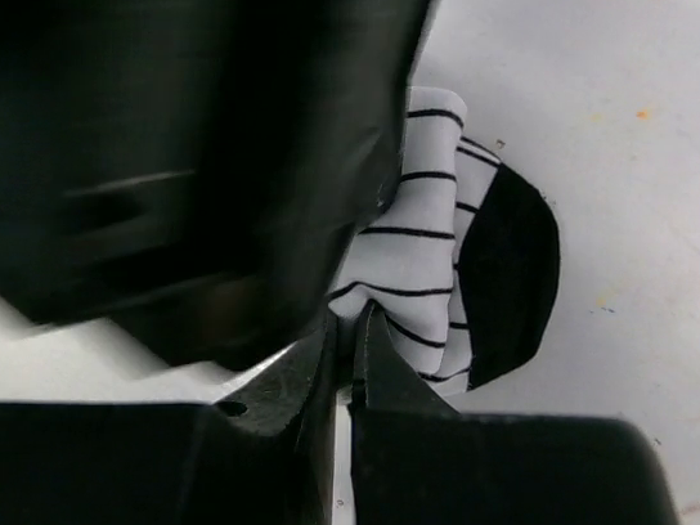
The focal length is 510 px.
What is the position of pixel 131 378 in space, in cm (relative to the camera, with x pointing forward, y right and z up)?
(17.7, -7.5, -4.0)

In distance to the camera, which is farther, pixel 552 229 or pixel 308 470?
pixel 552 229

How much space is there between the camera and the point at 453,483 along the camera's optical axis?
0.101 ft

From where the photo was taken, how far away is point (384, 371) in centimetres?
9.3

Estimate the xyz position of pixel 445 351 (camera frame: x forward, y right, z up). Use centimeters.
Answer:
(14.5, 2.8, -2.6)

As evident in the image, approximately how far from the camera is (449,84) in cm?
15.9

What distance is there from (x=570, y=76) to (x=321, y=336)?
0.367 feet

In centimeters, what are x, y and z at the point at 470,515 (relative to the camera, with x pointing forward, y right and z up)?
(3.0, 0.7, -1.5)

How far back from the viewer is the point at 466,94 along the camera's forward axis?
158 mm

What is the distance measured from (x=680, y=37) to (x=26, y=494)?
185mm

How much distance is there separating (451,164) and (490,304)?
0.043 meters

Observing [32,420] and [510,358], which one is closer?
[32,420]

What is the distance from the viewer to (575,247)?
0.152 meters

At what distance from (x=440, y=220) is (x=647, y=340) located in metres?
0.077

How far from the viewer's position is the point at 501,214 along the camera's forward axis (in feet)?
0.482

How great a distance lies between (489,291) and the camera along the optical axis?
146 millimetres

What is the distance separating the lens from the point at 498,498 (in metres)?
0.030

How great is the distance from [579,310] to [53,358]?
0.179 meters

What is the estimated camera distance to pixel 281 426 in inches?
2.53

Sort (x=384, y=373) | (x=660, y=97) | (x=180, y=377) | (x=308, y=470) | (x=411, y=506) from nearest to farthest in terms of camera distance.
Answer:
(x=411, y=506)
(x=308, y=470)
(x=384, y=373)
(x=660, y=97)
(x=180, y=377)

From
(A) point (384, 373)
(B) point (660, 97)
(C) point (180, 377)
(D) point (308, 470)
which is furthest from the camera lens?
(C) point (180, 377)

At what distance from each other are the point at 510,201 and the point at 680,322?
0.062 meters
